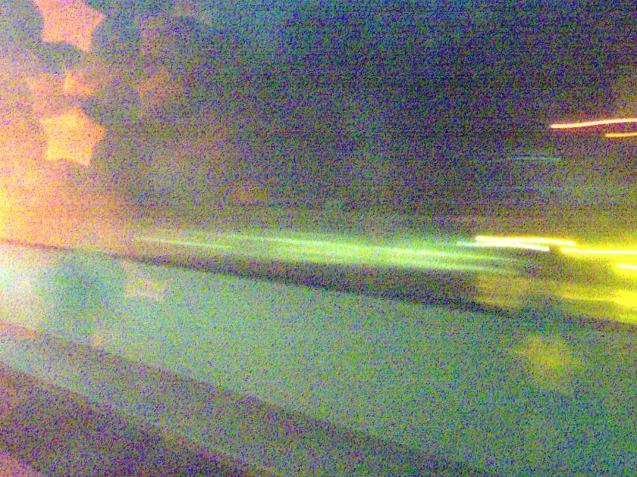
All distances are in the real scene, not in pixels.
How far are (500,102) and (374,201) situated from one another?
961 centimetres

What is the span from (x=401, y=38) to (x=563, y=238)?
1464 inches

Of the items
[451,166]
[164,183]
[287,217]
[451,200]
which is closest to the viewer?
[451,200]

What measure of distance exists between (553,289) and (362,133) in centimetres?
3942

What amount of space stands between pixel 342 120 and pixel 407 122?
21.0 feet

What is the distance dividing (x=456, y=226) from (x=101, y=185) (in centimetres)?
4677

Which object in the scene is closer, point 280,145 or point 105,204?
point 280,145

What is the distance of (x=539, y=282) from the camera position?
16260 millimetres

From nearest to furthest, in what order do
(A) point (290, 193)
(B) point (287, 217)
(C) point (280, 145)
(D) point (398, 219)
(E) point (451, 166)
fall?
(D) point (398, 219) < (E) point (451, 166) < (B) point (287, 217) < (A) point (290, 193) < (C) point (280, 145)

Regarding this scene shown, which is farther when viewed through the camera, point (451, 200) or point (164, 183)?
point (164, 183)

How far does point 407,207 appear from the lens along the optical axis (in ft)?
143

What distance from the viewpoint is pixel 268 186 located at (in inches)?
2156

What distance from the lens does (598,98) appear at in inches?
607

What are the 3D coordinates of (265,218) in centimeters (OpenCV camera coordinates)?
(-339, -135, 5074)

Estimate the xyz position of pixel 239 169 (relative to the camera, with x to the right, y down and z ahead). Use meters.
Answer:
(-6.18, -5.48, 61.65)

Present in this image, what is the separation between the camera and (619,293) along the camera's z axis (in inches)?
599

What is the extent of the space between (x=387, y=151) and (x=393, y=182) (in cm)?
385

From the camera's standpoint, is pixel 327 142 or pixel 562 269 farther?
pixel 327 142

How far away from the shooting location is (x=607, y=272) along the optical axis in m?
15.5

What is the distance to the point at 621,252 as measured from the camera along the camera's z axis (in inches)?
603

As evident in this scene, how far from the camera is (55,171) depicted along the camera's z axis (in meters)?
83.2

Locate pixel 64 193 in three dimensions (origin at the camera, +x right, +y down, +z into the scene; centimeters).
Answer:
(-2500, -456, 7948)

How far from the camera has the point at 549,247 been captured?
637 inches
